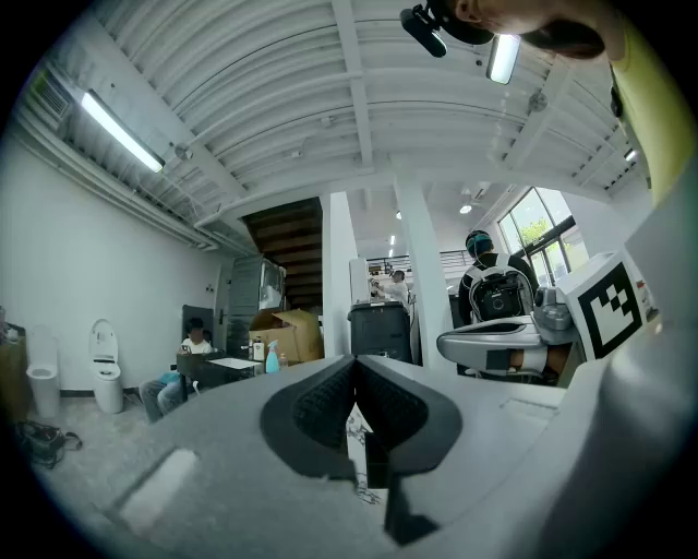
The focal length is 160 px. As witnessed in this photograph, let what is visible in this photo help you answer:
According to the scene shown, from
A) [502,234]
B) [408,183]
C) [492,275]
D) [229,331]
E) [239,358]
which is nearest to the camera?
[492,275]

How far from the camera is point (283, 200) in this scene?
1861mm

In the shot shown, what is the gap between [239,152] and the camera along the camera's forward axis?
133.6 centimetres

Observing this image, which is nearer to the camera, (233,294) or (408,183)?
(408,183)

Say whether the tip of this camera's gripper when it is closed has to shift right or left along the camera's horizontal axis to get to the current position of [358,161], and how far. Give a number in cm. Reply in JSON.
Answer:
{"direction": "right", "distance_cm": 7.1}

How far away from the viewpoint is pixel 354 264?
8.791 feet

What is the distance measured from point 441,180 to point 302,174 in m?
1.604

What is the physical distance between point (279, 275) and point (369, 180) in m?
1.660

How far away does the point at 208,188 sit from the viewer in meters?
1.669

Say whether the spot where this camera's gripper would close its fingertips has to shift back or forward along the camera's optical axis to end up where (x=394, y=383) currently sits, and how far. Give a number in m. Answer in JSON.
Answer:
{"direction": "back", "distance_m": 0.041}

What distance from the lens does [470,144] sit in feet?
4.487

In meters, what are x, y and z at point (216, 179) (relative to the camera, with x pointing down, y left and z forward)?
(-1.090, 1.509, 1.380)

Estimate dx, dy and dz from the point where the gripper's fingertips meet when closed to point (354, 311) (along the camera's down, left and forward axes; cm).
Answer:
(28.1, -2.8, 144.0)

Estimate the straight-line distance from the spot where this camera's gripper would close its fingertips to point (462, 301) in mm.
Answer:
1027

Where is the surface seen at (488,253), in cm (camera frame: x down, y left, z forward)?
(-13.7, -82.0, 81.9)

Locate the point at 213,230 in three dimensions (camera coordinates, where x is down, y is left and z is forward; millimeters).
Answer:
(-779, 2342, 2265)

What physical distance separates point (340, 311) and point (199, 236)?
262.5cm

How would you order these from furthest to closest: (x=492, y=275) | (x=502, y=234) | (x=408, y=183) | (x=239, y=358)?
(x=502, y=234), (x=408, y=183), (x=239, y=358), (x=492, y=275)

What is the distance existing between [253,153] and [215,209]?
1178 mm

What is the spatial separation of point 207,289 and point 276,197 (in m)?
2.379

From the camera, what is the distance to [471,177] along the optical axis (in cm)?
151.7

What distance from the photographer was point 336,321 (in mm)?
1559

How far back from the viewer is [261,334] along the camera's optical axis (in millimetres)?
1294

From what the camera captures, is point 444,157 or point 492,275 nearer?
point 492,275

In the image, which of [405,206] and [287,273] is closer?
[405,206]

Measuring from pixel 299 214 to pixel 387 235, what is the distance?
4.950 metres

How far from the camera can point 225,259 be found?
10.152 ft
